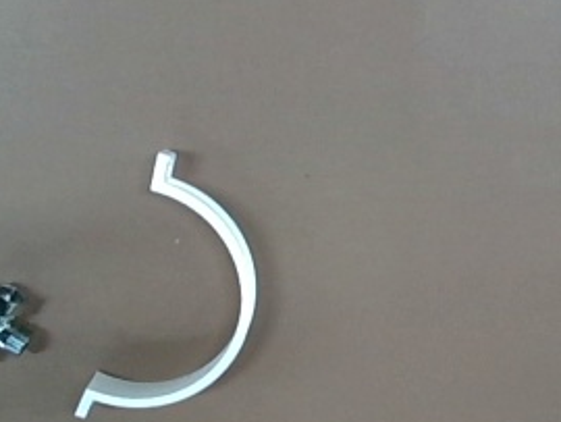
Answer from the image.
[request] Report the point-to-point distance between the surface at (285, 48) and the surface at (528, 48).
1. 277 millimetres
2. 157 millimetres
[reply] 2
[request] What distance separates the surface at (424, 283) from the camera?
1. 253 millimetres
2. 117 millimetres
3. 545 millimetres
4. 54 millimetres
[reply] 3
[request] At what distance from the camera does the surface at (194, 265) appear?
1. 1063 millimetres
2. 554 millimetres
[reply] 2
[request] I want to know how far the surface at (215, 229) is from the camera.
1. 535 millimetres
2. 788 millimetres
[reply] 1
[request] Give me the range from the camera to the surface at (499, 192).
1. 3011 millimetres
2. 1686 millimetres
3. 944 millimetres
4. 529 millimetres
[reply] 4
